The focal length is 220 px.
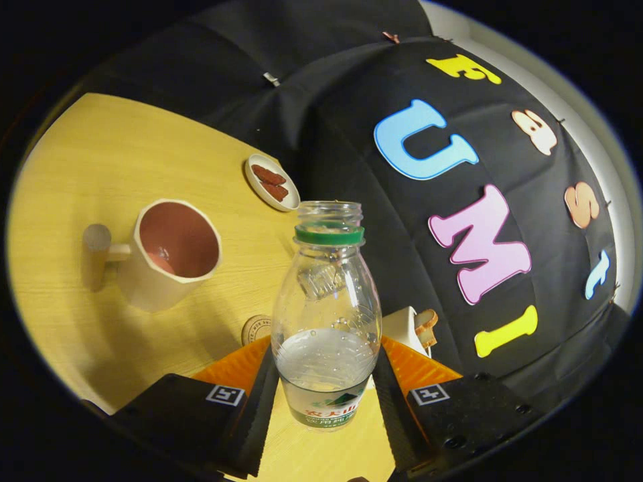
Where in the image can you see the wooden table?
[96, 167]

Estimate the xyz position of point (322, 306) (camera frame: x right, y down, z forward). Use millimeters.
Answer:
(0, 33, 92)

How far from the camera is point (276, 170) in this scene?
2.145ft

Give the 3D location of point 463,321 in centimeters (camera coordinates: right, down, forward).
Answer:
(47.3, 30.4, 57.1)

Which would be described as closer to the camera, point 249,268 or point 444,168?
point 249,268

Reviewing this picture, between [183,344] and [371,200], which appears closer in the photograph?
[183,344]

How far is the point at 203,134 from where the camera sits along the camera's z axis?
47.8 cm

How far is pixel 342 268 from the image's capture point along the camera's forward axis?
3.72 inches

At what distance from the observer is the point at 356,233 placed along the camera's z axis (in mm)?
95

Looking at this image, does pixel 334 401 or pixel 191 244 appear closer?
pixel 334 401

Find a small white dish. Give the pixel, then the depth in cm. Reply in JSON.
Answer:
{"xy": [271, 182], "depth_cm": 58.7}

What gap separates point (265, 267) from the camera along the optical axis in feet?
1.324

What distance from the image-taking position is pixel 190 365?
16.9 centimetres

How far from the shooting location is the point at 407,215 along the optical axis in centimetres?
61.9

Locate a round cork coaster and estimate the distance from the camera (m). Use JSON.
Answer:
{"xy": [256, 329], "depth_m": 0.281}

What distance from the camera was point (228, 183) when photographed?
0.460 m

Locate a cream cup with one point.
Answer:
(170,254)

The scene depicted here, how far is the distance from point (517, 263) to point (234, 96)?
4.244ft

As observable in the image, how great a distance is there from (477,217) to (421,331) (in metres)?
0.450

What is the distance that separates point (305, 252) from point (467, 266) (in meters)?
0.658

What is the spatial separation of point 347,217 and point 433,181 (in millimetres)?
624

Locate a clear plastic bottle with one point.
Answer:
(327, 314)
